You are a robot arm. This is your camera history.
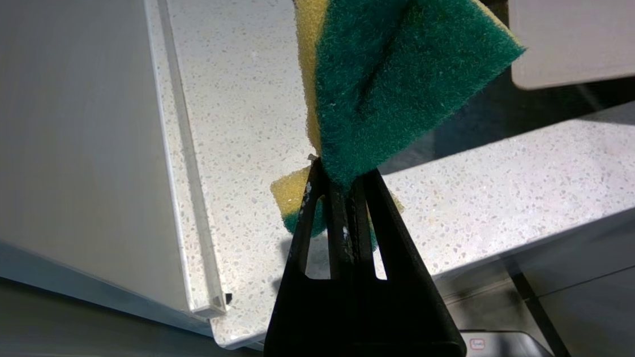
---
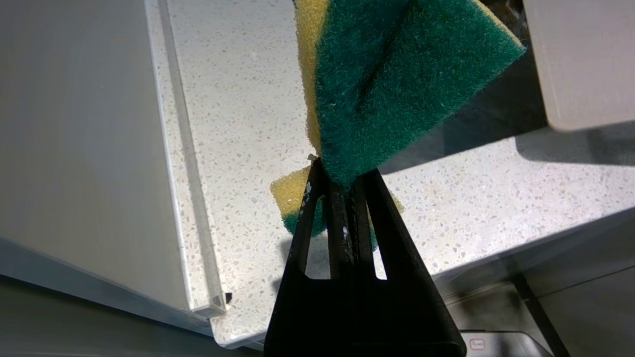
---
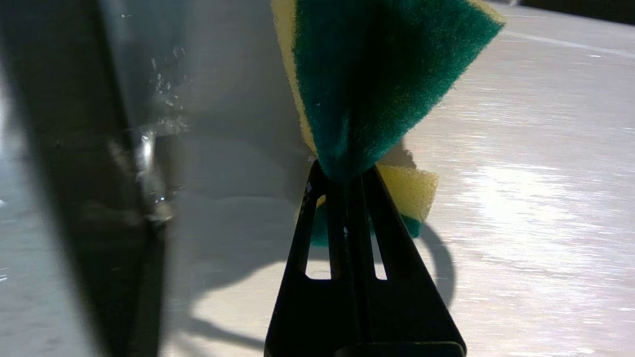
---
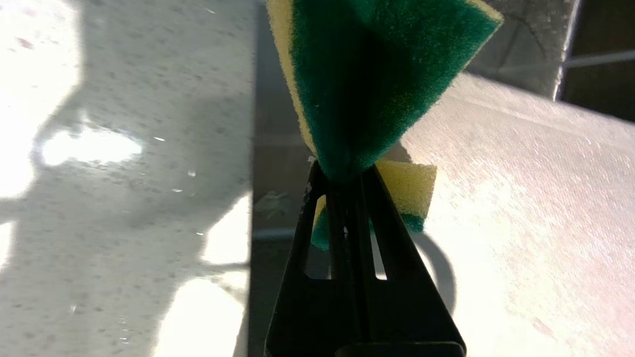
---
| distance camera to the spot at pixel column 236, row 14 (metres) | 0.20 |
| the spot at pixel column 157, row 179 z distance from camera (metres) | 0.20 |
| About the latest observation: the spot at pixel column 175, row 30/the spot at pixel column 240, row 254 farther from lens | spot at pixel column 240, row 254 |
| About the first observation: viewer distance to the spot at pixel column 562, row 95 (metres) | 0.40 |
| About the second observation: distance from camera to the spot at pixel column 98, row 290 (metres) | 0.19 |
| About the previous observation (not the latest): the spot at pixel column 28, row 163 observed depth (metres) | 0.16 |
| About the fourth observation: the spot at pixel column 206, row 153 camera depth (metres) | 0.21 |
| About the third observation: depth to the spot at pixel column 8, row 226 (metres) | 0.16 |
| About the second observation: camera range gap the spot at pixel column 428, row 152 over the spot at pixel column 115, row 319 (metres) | 0.16 |
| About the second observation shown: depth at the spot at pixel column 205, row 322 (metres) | 0.29 |
